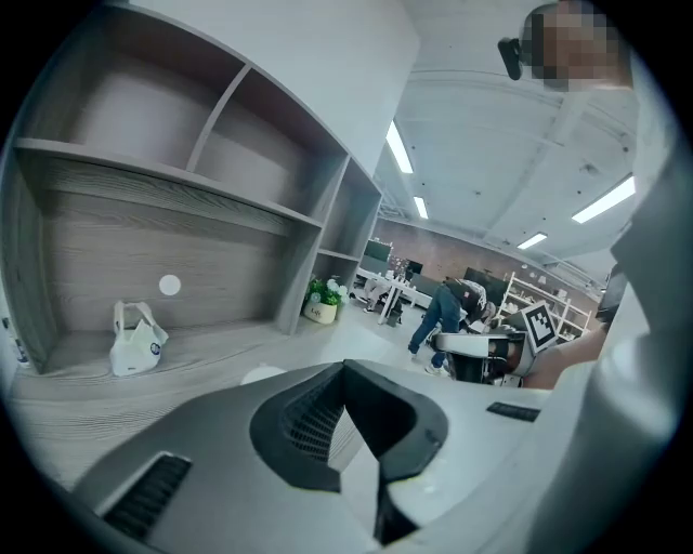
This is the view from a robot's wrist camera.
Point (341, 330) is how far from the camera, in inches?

Its depth is about 24.4 in.

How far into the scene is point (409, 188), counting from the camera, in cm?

346.4 cm.

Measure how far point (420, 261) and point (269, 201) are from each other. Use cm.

Approximately 503.9 cm.

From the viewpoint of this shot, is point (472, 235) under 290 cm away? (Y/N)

N

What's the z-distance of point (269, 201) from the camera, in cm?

It's roughly 27.4 cm from the lens.

